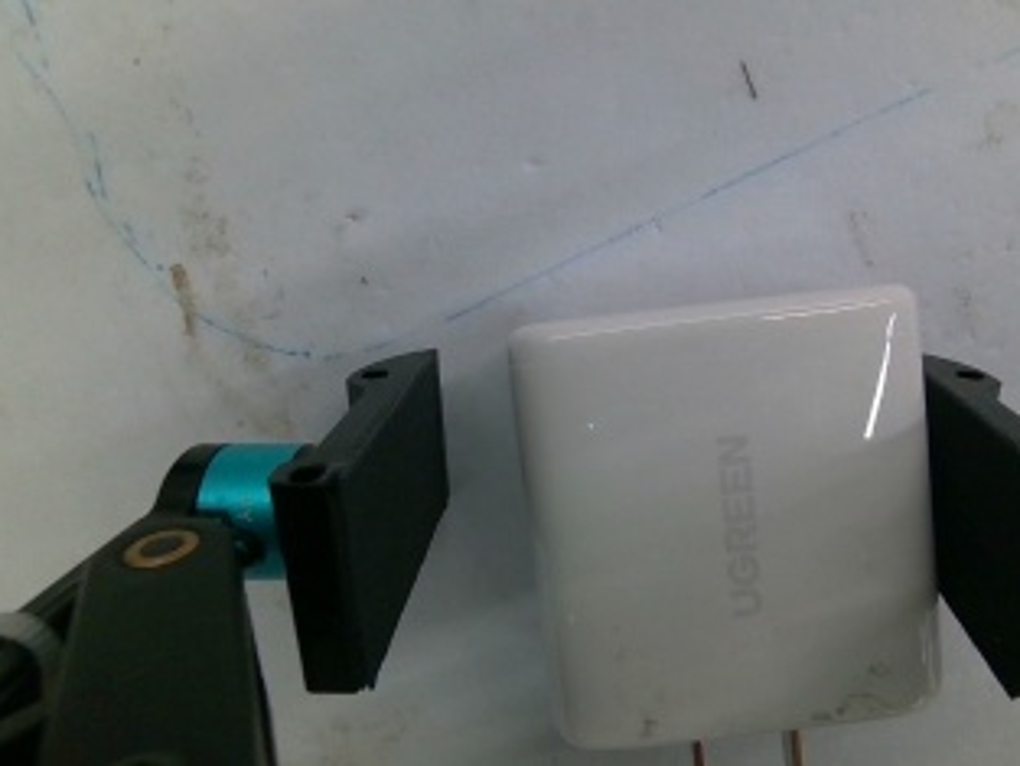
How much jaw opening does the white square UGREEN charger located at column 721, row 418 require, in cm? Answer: 4.3 centimeters
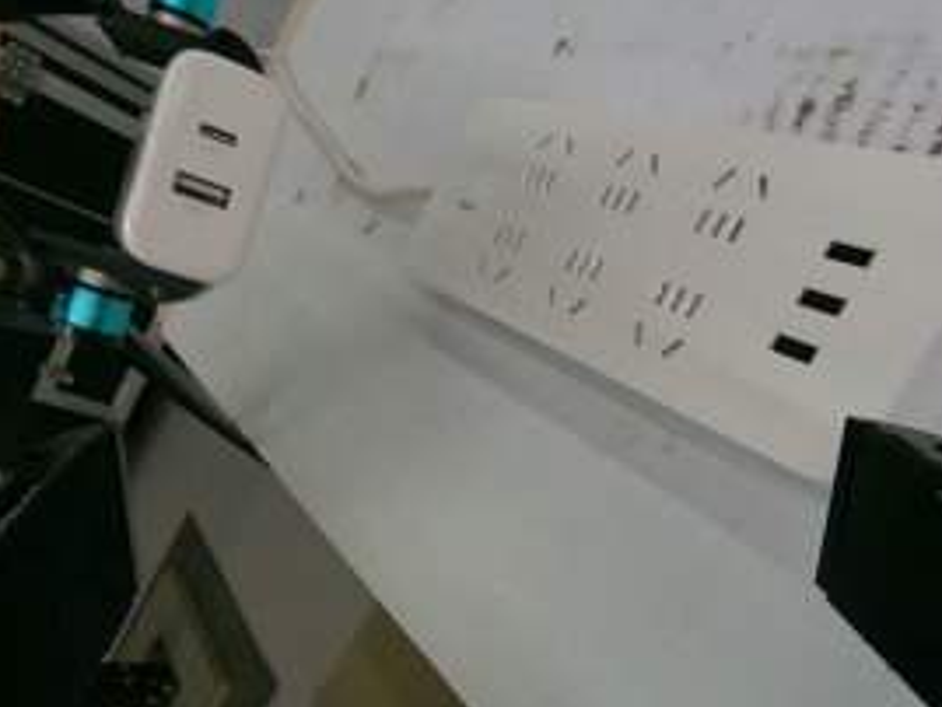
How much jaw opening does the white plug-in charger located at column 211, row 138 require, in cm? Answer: 2.9 centimeters
